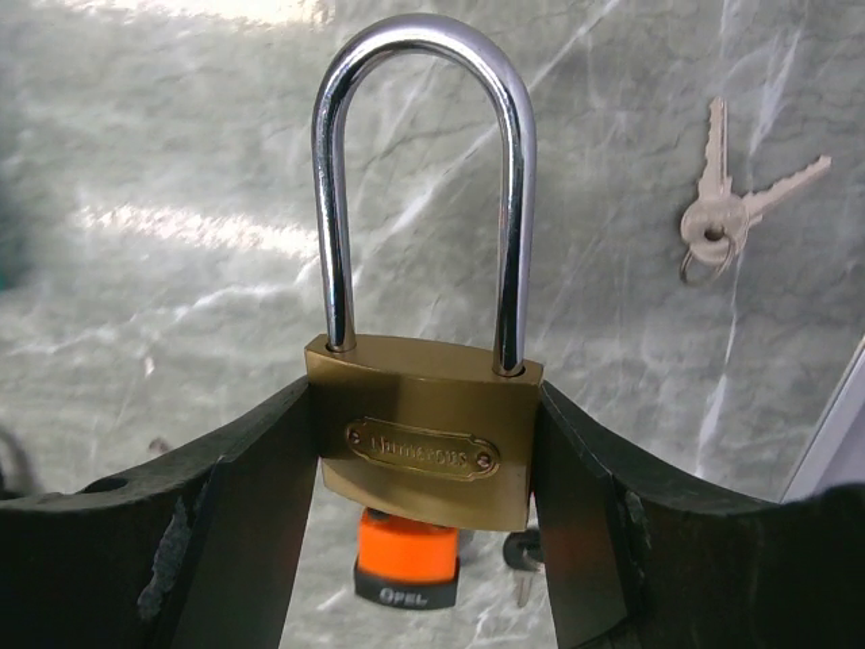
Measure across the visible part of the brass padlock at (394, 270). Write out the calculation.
Physical span ~ 4.6 cm
Edges: (322, 268), (527, 274)
Span in pixels = sqrt((527 - 322)**2 + (274 - 268)**2) = 205 px
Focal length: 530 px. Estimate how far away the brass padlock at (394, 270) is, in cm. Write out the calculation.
Distance from the camera = focal length * physical span / span in pixels = 530 * 4.6 / 205 = 11.9 cm
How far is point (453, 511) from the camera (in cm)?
13.0
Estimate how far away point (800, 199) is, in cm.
16.0
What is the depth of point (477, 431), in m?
0.12
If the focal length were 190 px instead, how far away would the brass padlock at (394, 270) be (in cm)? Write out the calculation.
Distance from the camera = focal length * physical span / span in pixels = 190 * 4.6 / 205 = 4.3 cm
